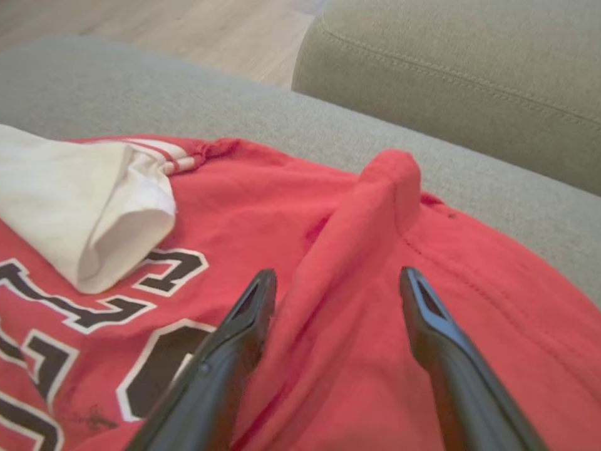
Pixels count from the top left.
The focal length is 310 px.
* **range the surface at 284,192 to the surface at 479,118:** 25.4 centimetres
* **the surface at 457,246 to the surface at 272,198 dist:** 11.1 centimetres
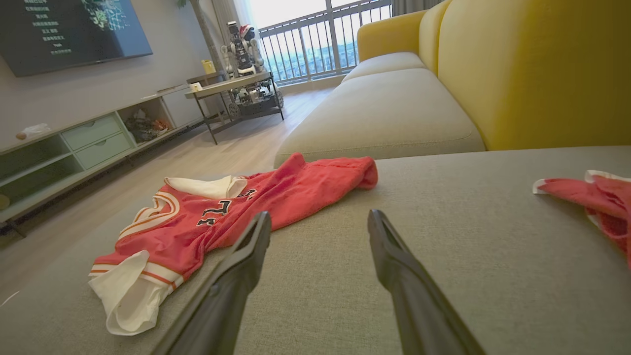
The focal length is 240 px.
* **range the surface at 384,201 to the surface at 117,257:** 36.4 centimetres
* **the surface at 527,54 to the surface at 120,127 dist:** 243.0 centimetres
